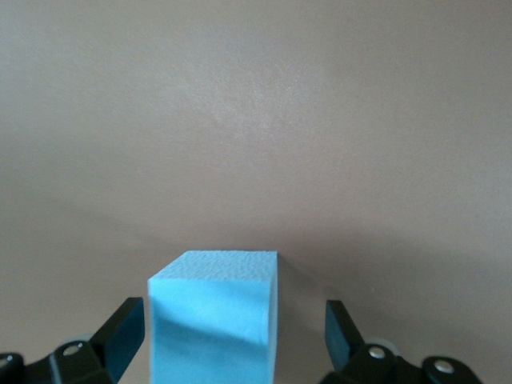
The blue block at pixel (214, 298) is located 4 cm from the end effector's fingertips.
